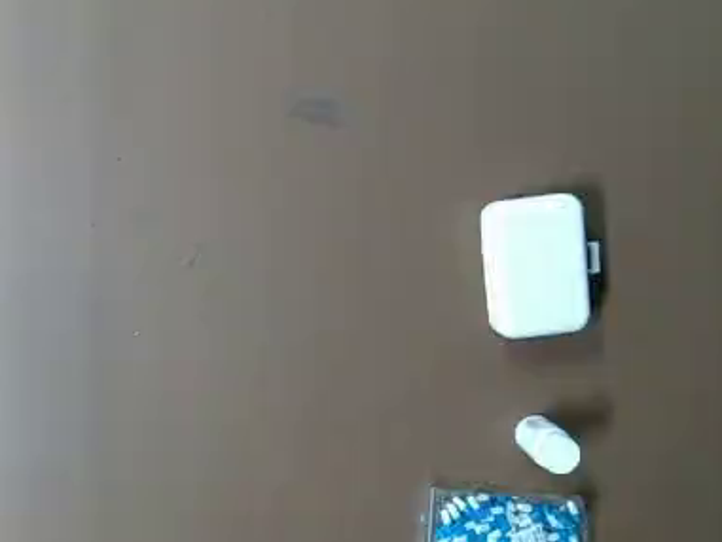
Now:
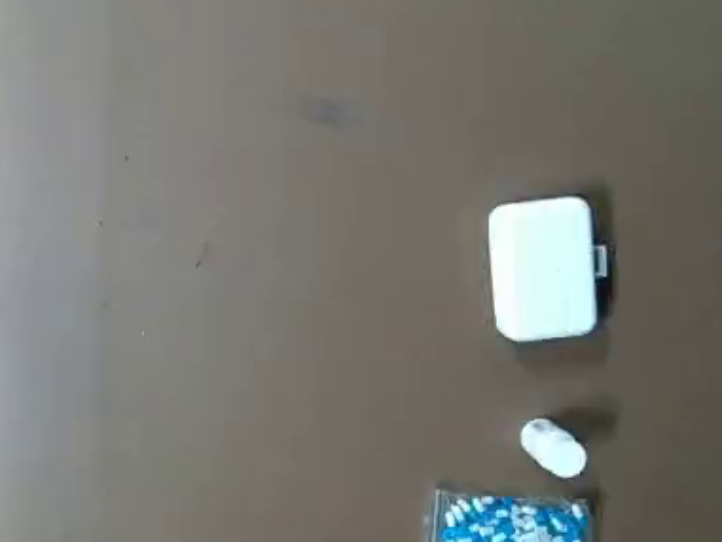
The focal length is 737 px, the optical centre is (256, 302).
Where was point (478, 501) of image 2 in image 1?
[473, 498]
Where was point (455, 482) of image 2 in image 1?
[450, 480]
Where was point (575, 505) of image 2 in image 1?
[570, 501]
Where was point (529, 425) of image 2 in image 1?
[523, 422]
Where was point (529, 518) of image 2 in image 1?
[524, 515]
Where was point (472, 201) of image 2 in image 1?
[464, 200]
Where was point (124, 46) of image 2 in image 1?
[114, 46]
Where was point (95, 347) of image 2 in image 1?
[89, 348]
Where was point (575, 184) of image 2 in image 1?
[569, 181]
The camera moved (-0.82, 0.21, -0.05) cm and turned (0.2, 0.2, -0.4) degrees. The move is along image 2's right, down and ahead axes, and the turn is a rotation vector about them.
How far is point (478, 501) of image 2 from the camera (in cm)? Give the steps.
Same point in image 1: (473, 498)
Lens distortion: small
Corrected for the turn = (473, 498) rotated by (-0.2, -0.2, 0.4) degrees = (469, 502)
Shift in x = 469 - 478 = -9 px, too small to triangulate
Estimated depth: about 61.4 cm
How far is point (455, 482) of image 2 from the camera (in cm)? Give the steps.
Same point in image 1: (450, 480)
Lens distortion: small
Corrected for the turn = (450, 480) rotated by (-0.2, -0.2, 0.4) degrees = (446, 484)
Shift in x = 446 - 455 = -9 px, too small to triangulate
Estimated depth: about 61.6 cm
